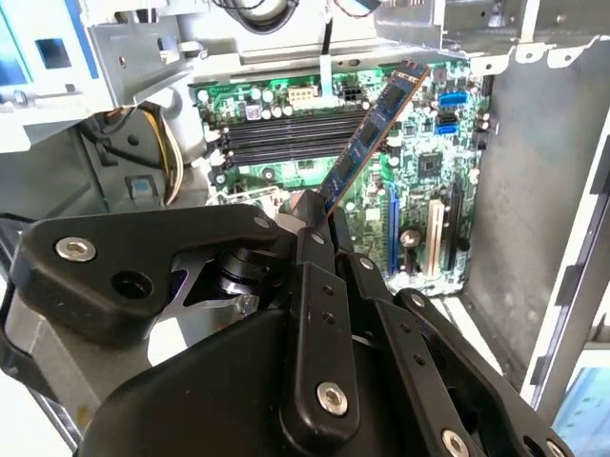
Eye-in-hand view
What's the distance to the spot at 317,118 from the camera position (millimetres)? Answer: Approximately 313 millimetres.
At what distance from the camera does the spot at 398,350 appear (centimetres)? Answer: Maybe 8 centimetres.
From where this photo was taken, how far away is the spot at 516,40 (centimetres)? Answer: It's about 17 centimetres away.
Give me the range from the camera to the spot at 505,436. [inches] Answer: Around 3 inches.
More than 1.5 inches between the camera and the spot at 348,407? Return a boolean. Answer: True
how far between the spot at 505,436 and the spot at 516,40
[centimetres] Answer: That's roughly 17 centimetres.
